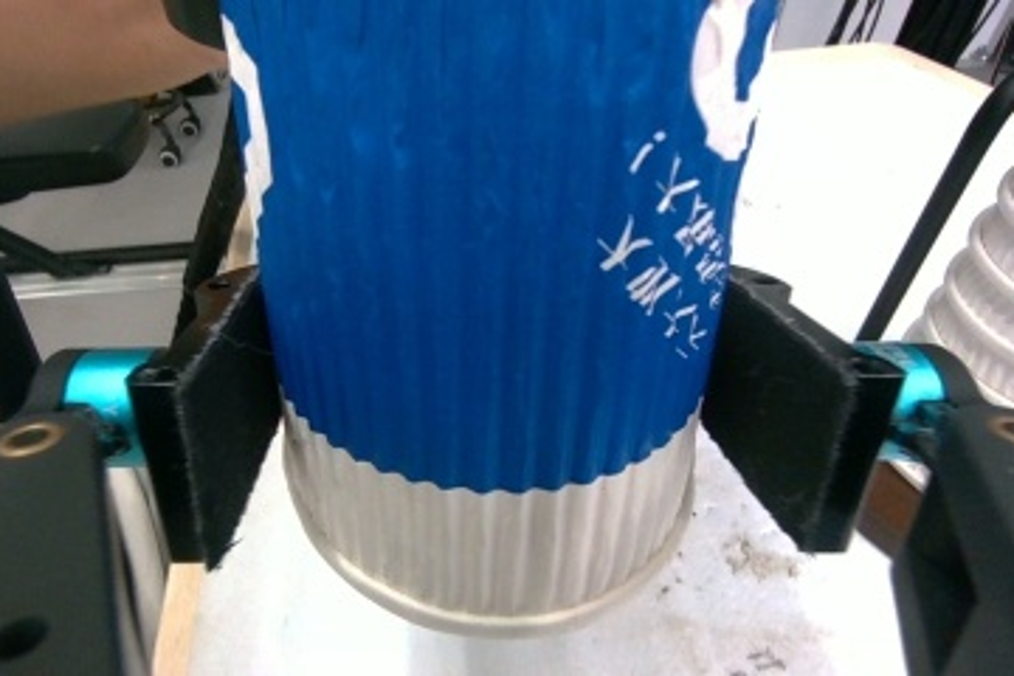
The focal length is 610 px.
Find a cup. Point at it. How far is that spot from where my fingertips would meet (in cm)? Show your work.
Where the fingertips would meet: at (484, 372), depth: about 11.2 cm
Cup: at (497, 147), depth: about 6.7 cm
Ahead = object depth - fingertip depth = 6.7 - 11.2 = -4.5 cm
Right of the fingertips: about -0.2 cm
Down from the fingertips: about -2.7 cm
Total distance = sqrt(ahead^2 + right^2 + down^2) = sqrt((-4.5)^2 + (-0.2)^2 + (-2.7)^2) = 5.3 cm
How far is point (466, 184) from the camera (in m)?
0.064
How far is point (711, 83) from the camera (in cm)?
6.2
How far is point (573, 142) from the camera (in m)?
0.068
